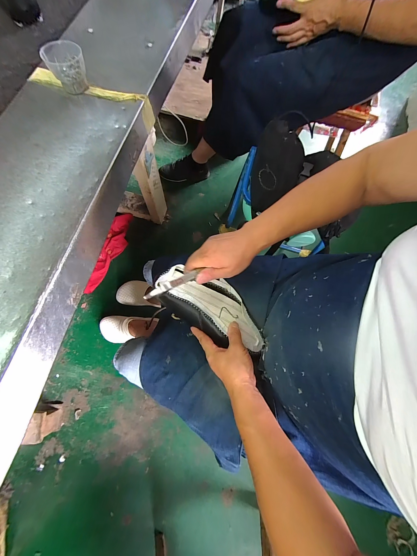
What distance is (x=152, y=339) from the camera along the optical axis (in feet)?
1.571

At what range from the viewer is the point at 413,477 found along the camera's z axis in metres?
0.158

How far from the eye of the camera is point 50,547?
75.7 cm

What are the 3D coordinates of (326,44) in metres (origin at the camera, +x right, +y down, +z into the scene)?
(0.354, -0.700, 0.641)

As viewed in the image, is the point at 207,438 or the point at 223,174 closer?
the point at 207,438

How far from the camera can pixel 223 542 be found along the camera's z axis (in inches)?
30.46

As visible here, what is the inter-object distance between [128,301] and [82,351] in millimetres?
295

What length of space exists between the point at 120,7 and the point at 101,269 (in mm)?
848

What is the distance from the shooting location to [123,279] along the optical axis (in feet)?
3.403

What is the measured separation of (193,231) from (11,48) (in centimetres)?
78.0

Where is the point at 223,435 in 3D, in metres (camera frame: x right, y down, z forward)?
(0.026, 0.280, 0.380)

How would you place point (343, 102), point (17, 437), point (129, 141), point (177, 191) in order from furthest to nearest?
point (177, 191) > point (343, 102) > point (129, 141) > point (17, 437)

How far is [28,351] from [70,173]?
10.96 inches

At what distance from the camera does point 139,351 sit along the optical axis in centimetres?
46.4

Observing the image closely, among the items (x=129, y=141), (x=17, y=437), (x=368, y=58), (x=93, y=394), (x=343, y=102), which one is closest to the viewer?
(x=17, y=437)

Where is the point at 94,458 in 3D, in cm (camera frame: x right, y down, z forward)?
(-44.1, 69.7, 82.6)

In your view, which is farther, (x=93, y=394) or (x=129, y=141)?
(x=93, y=394)

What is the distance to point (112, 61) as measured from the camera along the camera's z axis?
44.6 centimetres

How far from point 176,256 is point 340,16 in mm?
944

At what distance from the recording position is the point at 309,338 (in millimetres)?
287

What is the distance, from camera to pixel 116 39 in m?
0.440

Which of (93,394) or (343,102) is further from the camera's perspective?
(93,394)
